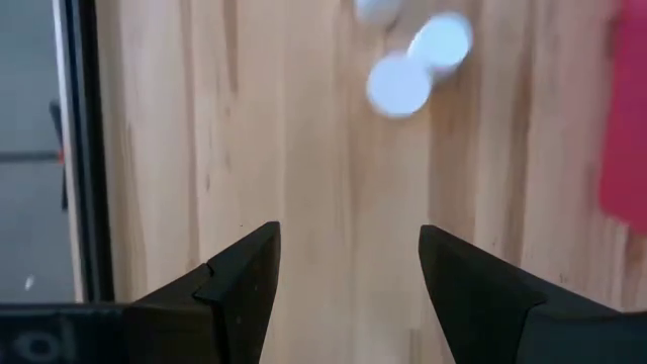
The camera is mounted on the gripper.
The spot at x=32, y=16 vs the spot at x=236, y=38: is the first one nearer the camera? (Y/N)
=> N.
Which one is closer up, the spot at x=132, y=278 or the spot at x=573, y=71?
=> The spot at x=573, y=71.
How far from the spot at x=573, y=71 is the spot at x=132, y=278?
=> 46.5 centimetres.
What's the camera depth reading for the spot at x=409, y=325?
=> 31.7 centimetres.
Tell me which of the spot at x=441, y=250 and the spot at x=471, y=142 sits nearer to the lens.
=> The spot at x=441, y=250.
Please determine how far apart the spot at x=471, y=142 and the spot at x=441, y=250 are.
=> 23.6 centimetres.
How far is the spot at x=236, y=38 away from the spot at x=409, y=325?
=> 32.0 centimetres.
